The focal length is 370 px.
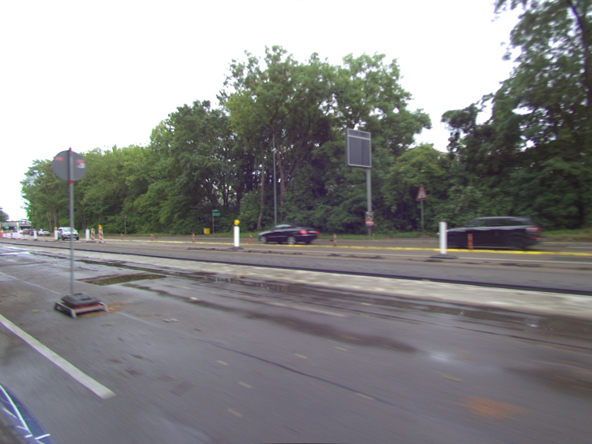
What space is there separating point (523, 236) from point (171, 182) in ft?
144

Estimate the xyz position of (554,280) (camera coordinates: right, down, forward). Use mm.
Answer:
(5377, 1187, 7557)

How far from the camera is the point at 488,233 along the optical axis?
15.8m

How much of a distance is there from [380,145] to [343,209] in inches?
241

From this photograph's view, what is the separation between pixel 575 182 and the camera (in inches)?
859

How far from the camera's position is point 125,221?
5920 centimetres

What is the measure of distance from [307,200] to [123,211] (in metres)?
47.5

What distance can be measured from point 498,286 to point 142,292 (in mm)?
58087

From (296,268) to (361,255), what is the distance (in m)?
3.71

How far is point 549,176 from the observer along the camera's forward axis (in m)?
23.5

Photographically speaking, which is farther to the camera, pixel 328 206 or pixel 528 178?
pixel 328 206

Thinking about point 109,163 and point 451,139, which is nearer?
point 451,139

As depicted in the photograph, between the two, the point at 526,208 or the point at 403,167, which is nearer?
the point at 526,208

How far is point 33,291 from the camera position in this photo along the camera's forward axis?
29.6ft

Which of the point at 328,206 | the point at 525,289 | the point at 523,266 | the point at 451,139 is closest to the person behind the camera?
the point at 525,289

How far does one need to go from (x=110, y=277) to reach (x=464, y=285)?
10.1m

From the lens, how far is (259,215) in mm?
36630

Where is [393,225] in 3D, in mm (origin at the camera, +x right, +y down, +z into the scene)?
(7132, 255, 26887)

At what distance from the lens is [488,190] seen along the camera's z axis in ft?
74.3

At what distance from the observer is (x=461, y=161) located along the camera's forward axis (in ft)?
80.8

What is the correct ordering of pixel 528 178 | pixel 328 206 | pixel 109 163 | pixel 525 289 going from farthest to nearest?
1. pixel 109 163
2. pixel 328 206
3. pixel 528 178
4. pixel 525 289

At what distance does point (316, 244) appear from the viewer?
74.9 feet

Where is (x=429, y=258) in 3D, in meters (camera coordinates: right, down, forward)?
(4.29, 1.15, 11.81)
